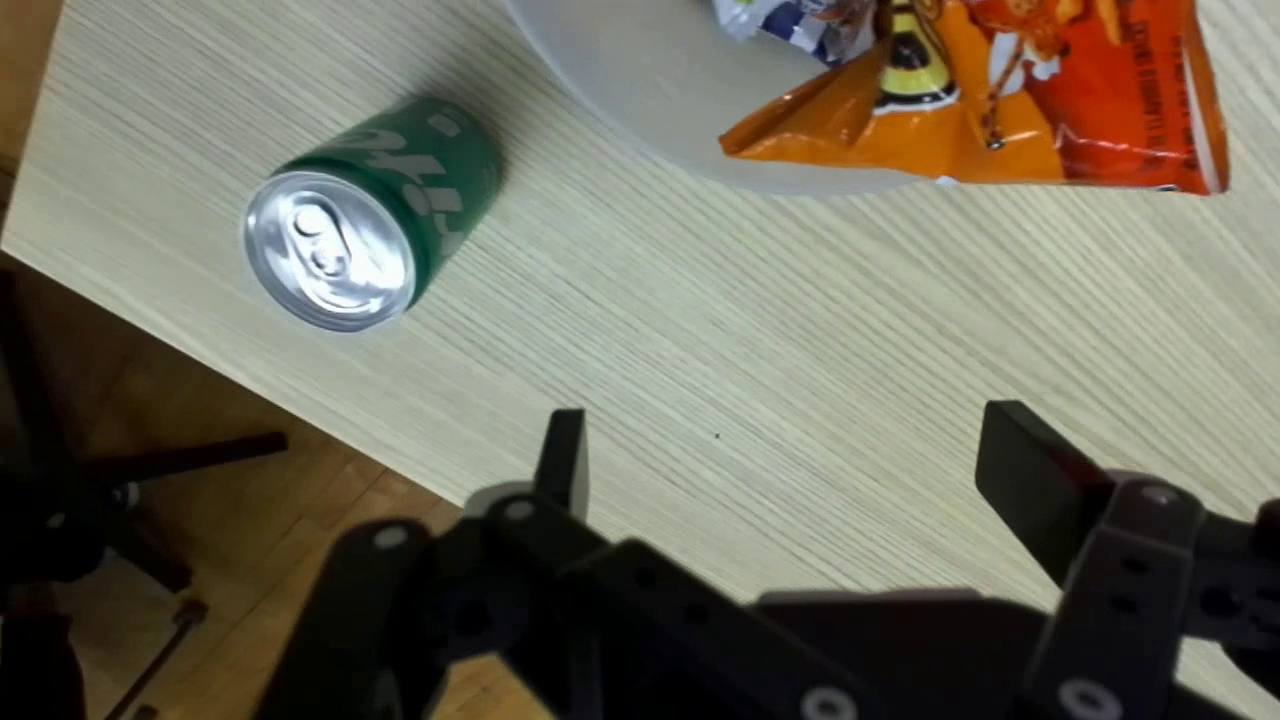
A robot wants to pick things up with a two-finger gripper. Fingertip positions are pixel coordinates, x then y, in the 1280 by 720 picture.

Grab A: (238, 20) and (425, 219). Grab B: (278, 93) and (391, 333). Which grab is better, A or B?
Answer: B

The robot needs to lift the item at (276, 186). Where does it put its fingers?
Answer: [[277, 127], [452, 299]]

